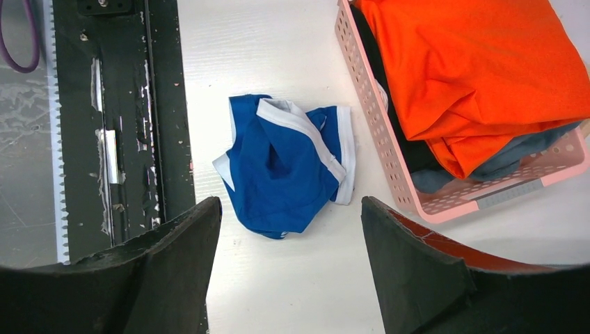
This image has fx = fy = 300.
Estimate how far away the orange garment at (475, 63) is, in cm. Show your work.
True span ≈ 18.7 cm
Edge pixels: (391, 96), (563, 30)
Span in pixels = √((563 - 391)² + (96 - 30)²) = 184 px
Distance = focal length · true span / span in pixels = 300 · 18.7 / 184 = 30.5 cm
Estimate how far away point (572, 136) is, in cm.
34.0
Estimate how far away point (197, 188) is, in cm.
39.2
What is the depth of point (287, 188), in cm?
32.9
